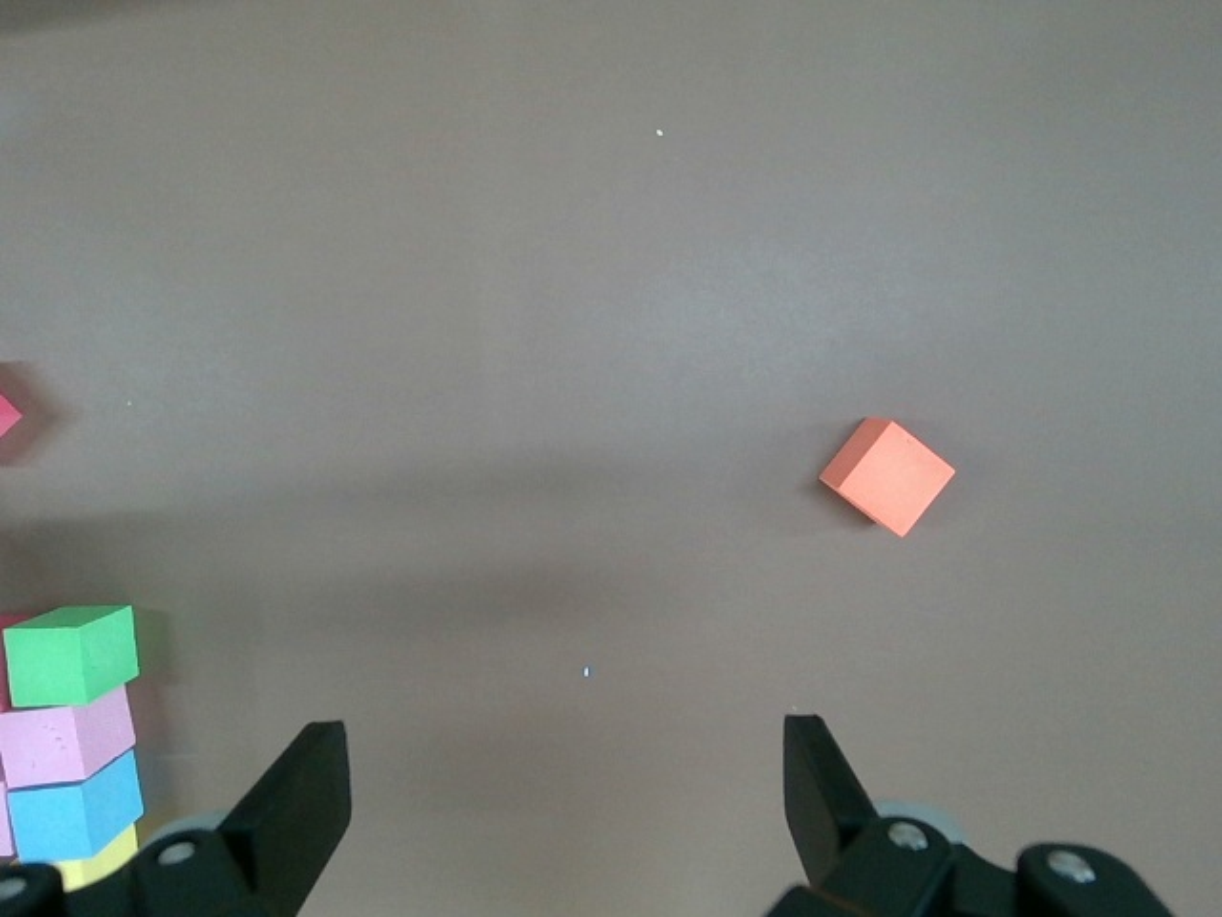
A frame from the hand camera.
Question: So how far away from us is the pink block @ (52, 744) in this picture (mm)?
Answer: The pink block @ (52, 744) sits about 565 mm away.

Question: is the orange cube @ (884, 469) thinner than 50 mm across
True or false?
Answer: false

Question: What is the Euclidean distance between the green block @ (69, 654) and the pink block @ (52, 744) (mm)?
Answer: Straight line: 73 mm.

